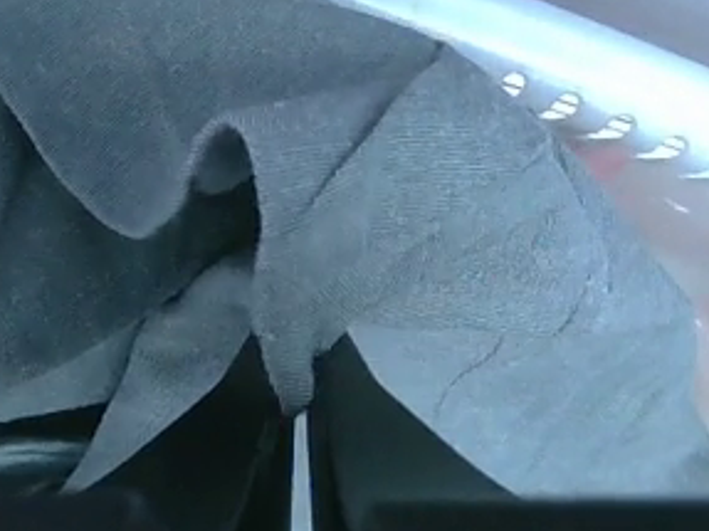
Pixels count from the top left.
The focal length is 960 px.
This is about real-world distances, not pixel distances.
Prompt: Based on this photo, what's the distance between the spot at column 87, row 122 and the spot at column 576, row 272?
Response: approximately 0.082 meters

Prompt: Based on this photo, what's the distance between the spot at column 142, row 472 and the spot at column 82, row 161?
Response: approximately 0.056 meters

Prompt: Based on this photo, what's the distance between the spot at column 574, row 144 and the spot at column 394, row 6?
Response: approximately 0.052 meters

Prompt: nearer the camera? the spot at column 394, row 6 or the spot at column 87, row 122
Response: the spot at column 87, row 122

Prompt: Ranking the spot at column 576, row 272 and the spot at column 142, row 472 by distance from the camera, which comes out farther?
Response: the spot at column 576, row 272

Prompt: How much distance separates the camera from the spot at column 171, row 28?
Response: approximately 0.135 meters

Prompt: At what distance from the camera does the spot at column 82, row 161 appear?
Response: approximately 0.129 meters

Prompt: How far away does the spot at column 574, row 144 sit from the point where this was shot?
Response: approximately 0.206 meters

